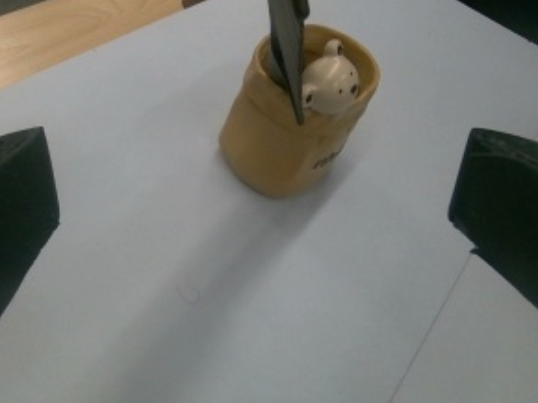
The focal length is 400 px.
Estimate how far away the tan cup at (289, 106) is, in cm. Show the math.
Physical span ≈ 6.5 cm
Edges: (244, 82), (345, 136)
Span in pixels = √((345 - 244)² + (136 - 82)²) = 115 px
Distance = focal length · physical span / span in pixels = 400 · 6.5 / 115 = 22.6 cm
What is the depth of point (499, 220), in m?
0.07
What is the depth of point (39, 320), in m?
0.19
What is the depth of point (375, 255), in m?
0.25
